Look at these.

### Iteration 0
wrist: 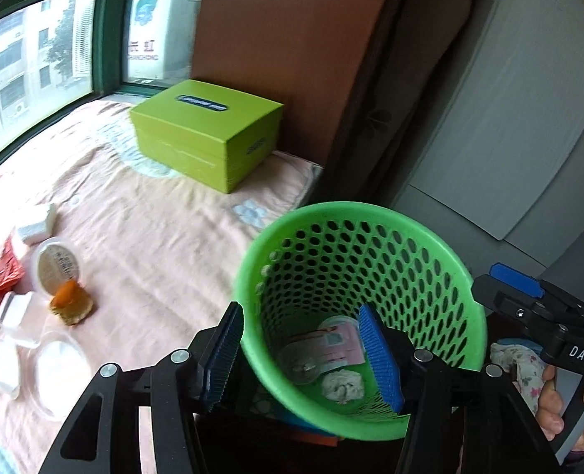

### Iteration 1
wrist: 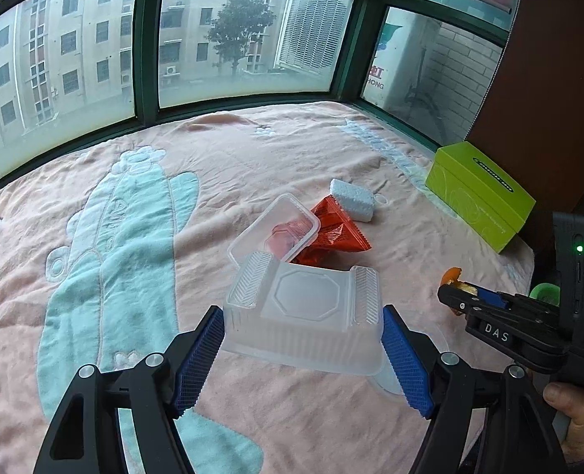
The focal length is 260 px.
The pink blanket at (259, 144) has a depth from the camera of 450 mm.
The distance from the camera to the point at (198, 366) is 78 mm.
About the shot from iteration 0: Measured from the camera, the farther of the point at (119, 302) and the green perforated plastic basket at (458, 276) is the green perforated plastic basket at (458, 276).
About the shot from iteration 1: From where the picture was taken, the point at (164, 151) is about 394 mm away.
